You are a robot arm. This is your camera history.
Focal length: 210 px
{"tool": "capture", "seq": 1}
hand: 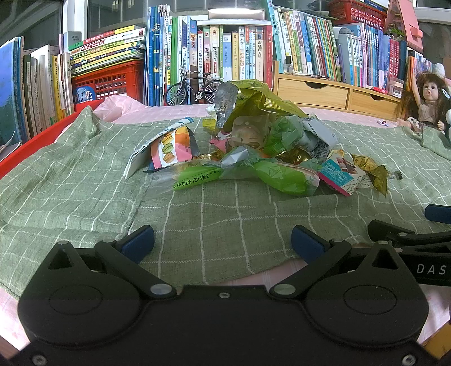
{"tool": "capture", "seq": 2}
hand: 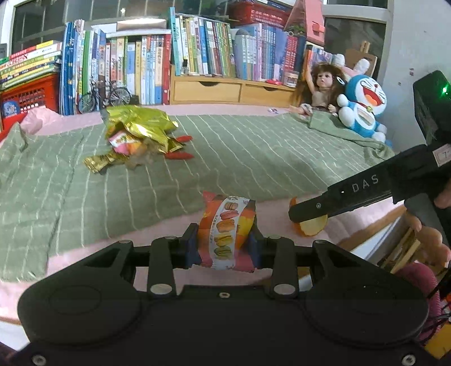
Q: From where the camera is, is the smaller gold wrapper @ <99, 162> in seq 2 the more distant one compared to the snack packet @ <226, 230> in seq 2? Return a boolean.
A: True
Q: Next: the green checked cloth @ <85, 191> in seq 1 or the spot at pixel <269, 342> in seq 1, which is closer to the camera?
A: The spot at pixel <269, 342> in seq 1.
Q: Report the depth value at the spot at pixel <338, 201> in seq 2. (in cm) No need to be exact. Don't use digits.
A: Fifteen centimetres.
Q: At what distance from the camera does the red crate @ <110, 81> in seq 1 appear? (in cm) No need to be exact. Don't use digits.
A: Forty-seven centimetres.
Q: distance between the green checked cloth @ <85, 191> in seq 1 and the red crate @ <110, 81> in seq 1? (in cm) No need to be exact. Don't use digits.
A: Forty-two centimetres.
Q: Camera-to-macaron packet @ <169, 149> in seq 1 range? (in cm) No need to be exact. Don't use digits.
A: Twenty-one centimetres.
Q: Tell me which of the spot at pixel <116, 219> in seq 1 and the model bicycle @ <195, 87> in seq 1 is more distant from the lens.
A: The model bicycle @ <195, 87> in seq 1.
